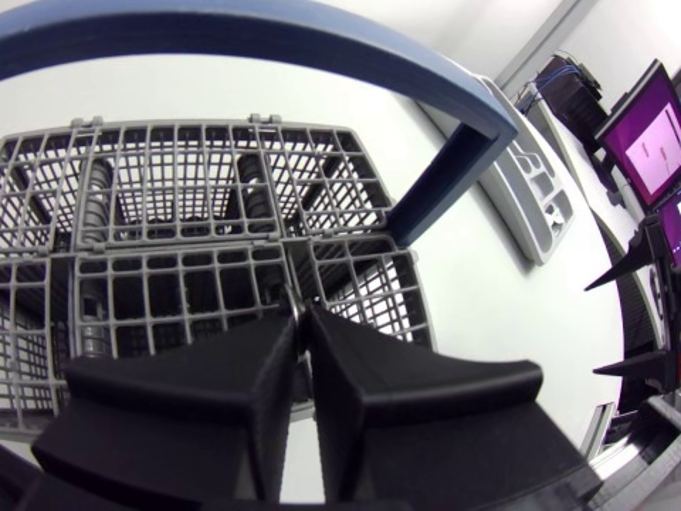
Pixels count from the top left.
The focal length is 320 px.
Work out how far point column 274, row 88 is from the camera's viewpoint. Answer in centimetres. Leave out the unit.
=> 35.7
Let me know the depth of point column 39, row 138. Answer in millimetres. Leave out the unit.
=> 102
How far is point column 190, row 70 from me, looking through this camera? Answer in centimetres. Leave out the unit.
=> 31.6
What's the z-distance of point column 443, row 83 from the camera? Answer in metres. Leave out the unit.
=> 0.068
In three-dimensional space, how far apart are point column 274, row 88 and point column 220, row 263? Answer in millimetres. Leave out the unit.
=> 316
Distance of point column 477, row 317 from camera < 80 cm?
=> yes
